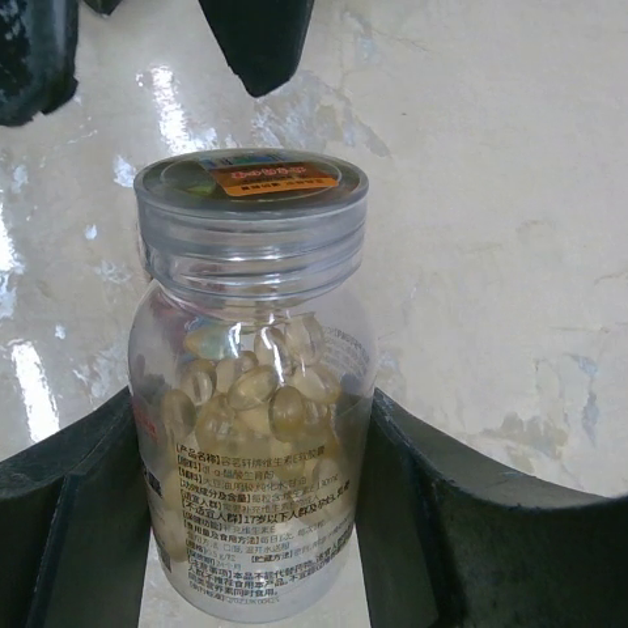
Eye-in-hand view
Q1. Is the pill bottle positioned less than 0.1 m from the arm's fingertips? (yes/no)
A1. yes

